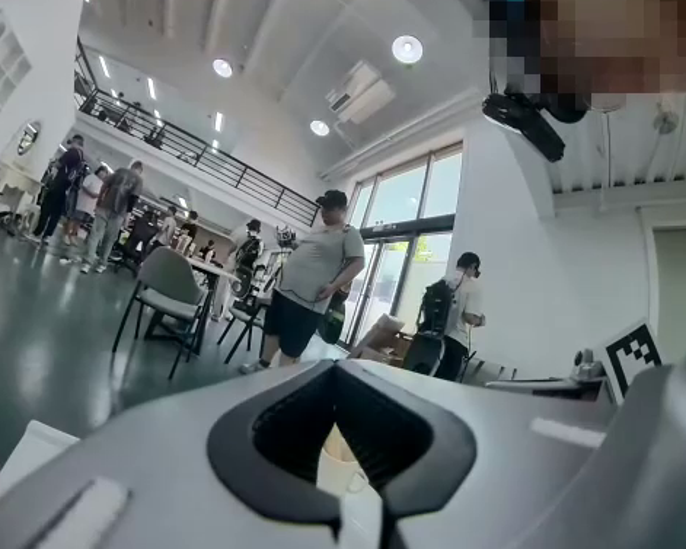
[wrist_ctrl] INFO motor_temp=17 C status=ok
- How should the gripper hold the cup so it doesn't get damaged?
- Gently, with light, even pressure.
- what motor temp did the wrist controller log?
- The wrist controller logged a motor temp of 17 C.
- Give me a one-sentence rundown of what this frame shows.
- A gripper camera view of a bright, high-ceilinged room with people standing around, some chairs and tables, a railed upper level and tall windows, with a light-coloured cup between the gripper's dark jaws.
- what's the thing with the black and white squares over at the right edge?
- A printed fiducial-style marker.
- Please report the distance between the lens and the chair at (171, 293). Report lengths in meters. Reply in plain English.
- 1.16 m.
